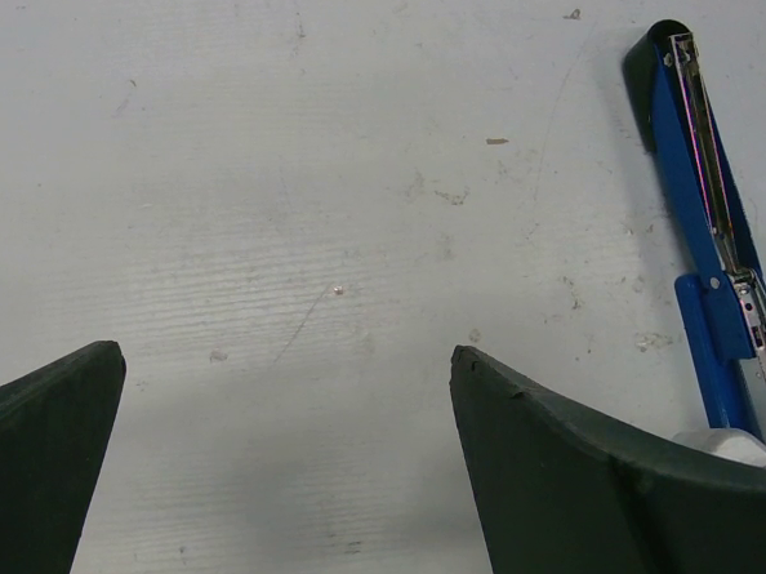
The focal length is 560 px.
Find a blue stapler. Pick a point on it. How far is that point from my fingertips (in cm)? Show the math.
Where the fingertips would meet: pixel (284, 355), depth ≈ 14.9 cm
Blue stapler: pixel (726, 307), depth ≈ 28.9 cm
Ahead = object depth − fingertip depth = 28.9 − 14.9 = 14.0 cm
Right of the fingertips ≈ 22.6 cm
Down from the fingertips ≈ -0.9 cm
Straight-line distance = √(ahead² + right² + down²) = √(14.0² + 22.6² + (-0.9)²) = 26.6 cm
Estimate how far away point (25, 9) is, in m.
0.302
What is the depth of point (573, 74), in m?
0.321
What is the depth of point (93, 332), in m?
0.288
